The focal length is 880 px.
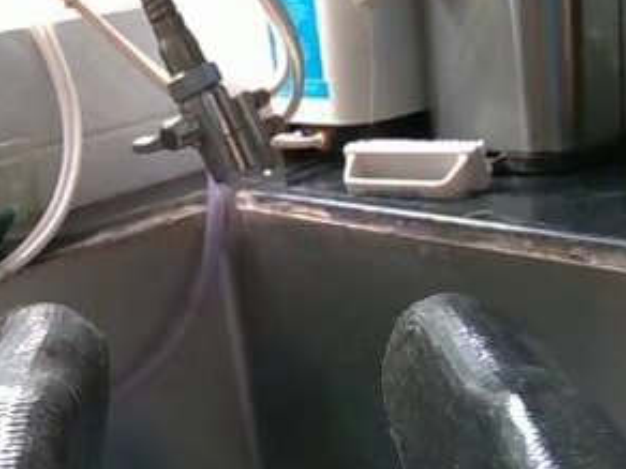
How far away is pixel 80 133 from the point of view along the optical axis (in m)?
0.539

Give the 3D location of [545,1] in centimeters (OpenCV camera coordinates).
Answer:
(11.6, -11.9, 47.3)

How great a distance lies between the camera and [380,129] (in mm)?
560

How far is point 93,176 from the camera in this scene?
1.838 feet

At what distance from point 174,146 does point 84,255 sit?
16.0 centimetres

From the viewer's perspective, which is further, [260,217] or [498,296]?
[260,217]

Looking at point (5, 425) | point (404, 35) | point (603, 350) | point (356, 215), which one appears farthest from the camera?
point (404, 35)

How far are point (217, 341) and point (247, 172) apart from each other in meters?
0.210

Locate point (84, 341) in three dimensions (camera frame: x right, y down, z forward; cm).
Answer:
(-2.4, 1.1, 8.9)

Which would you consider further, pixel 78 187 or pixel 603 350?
pixel 78 187

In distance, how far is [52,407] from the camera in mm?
70

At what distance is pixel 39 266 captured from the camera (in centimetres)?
49.6

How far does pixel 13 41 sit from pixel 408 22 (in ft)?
0.789

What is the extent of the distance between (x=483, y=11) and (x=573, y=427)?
447mm

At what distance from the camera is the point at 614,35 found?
0.486 meters

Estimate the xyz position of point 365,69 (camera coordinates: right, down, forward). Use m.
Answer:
(0.029, -0.099, 0.540)

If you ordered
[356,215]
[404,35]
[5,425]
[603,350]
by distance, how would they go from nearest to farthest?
[5,425] → [603,350] → [356,215] → [404,35]

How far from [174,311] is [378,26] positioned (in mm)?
216

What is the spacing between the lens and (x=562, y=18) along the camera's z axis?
0.475m

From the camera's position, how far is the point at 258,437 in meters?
0.595

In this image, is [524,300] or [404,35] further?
[404,35]

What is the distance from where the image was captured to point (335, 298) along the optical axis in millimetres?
500
